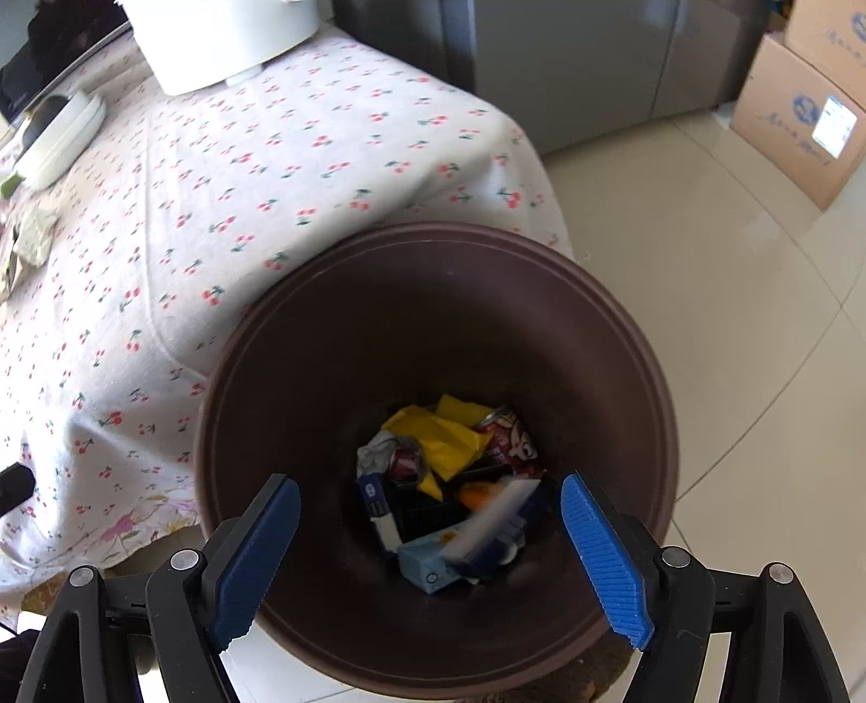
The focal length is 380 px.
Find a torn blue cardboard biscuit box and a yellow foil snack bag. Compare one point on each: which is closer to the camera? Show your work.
Torn blue cardboard biscuit box: at (486, 524), depth ≈ 30.5 cm
Yellow foil snack bag: at (444, 438), depth ≈ 37.9 cm
Depths: 30.5 < 37.9
Closer: torn blue cardboard biscuit box
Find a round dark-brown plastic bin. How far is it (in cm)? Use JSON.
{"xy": [639, 378], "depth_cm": 17.7}
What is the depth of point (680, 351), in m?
0.418
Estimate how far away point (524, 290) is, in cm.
23.9
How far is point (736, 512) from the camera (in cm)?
33.5
